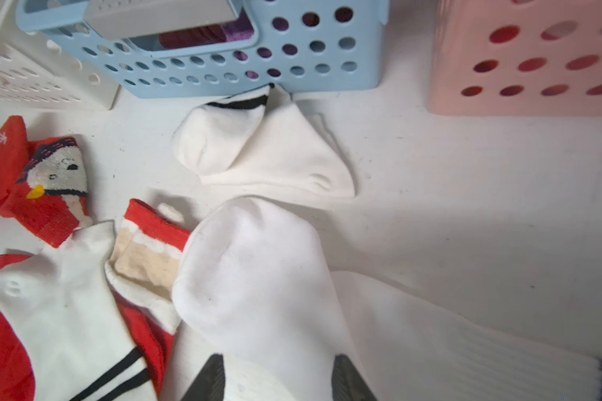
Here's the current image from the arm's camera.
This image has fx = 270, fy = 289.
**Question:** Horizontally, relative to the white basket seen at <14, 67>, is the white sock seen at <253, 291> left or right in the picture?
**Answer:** right

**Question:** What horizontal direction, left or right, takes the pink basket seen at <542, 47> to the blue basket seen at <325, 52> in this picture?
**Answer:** left

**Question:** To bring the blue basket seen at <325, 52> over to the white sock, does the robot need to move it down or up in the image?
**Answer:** down

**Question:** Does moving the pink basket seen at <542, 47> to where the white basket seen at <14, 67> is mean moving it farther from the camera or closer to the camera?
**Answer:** farther

